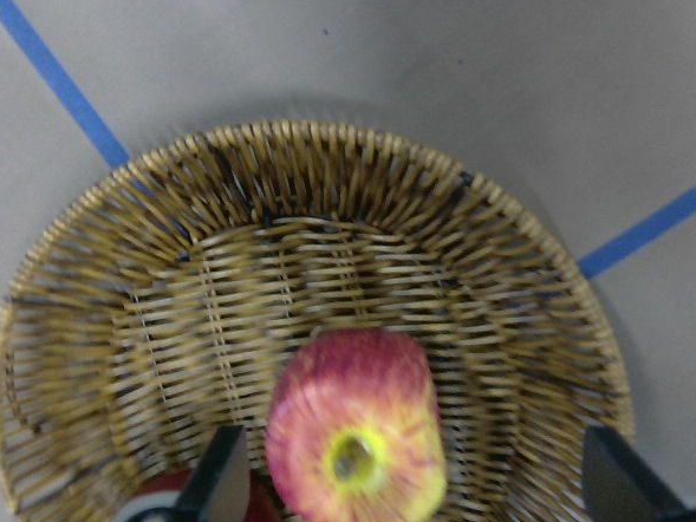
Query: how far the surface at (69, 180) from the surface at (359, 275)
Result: 12.8 centimetres
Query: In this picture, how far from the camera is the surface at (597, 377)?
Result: 20.6 centimetres
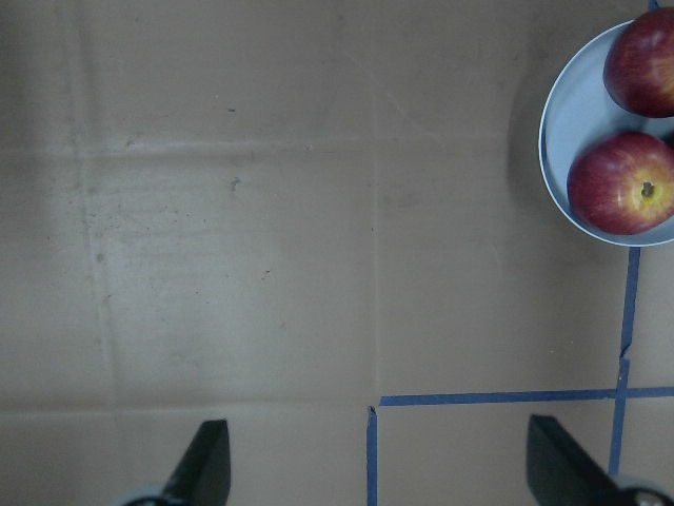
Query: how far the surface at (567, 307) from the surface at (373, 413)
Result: 20.5 centimetres
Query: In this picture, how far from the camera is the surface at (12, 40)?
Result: 39.6 centimetres
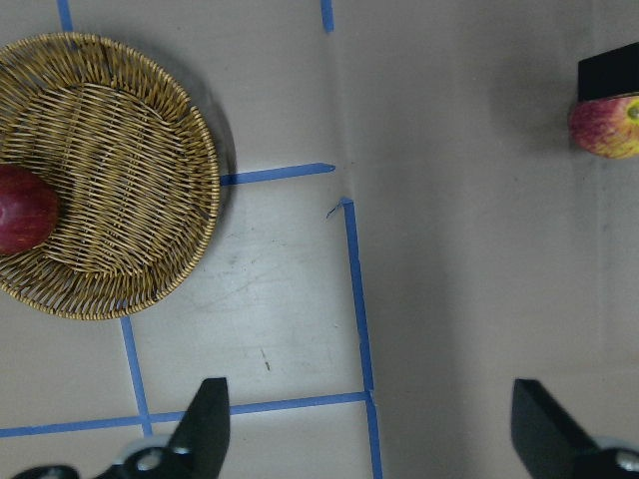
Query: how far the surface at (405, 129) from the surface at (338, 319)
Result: 19.6 centimetres
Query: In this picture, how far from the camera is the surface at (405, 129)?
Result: 43.1 centimetres
